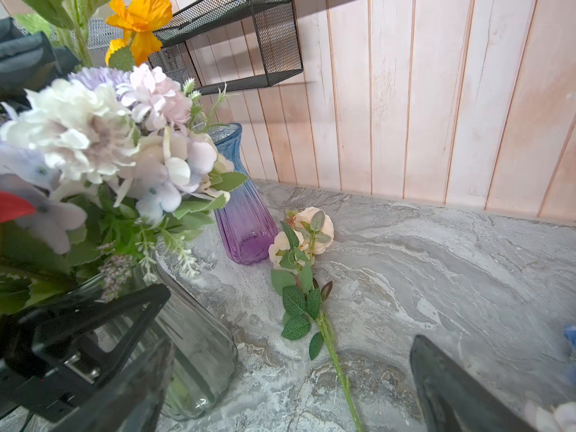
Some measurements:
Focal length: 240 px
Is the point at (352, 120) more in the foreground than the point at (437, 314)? nope
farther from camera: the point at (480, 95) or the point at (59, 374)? the point at (480, 95)
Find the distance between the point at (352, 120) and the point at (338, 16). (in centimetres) 17.3 centimetres
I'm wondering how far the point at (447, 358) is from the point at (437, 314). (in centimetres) 27.4 centimetres
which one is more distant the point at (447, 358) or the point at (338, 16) the point at (338, 16)
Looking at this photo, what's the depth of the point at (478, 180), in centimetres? 43.2 centimetres
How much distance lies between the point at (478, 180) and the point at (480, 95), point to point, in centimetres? 13.8 centimetres
